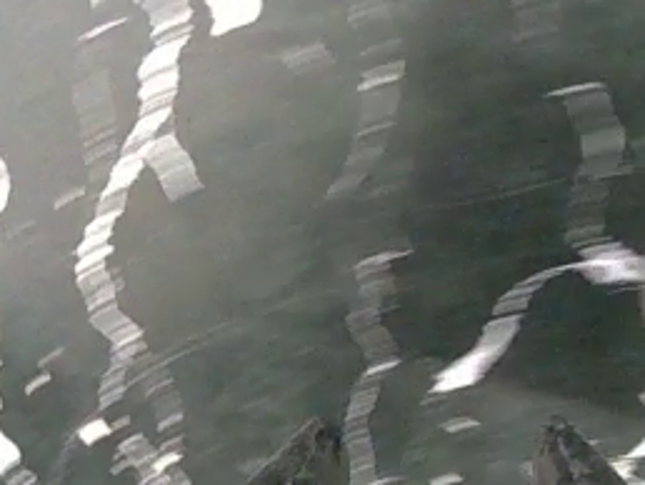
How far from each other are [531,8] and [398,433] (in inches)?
3.20

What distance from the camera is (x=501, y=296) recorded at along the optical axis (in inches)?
6.02

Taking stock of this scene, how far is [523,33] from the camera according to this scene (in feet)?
0.433

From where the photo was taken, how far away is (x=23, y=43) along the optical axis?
0.169m

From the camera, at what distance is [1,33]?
0.559 ft

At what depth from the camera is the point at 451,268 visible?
15.5 centimetres

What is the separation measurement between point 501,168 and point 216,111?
1.84 inches

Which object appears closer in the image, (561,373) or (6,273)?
(561,373)

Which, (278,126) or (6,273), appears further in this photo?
(6,273)

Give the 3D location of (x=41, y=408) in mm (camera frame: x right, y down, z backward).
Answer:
(-59, 36, -215)

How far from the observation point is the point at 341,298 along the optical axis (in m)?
0.167

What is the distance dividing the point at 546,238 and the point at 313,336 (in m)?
0.048

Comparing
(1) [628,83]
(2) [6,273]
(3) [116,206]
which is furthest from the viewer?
(2) [6,273]

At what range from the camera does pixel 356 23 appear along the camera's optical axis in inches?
5.60

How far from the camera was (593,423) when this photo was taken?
0.157 metres

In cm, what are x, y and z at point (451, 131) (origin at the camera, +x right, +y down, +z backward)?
(1.9, -1.6, -14.4)

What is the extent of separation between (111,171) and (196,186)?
16 mm

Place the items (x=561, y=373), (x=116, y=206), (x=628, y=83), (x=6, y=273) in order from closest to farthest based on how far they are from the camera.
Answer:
(x=628, y=83) < (x=561, y=373) < (x=116, y=206) < (x=6, y=273)

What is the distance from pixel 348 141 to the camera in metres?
0.152

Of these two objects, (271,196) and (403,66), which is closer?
(403,66)

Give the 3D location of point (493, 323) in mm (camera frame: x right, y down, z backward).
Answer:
(28, 13, -156)

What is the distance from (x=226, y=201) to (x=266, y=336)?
27mm
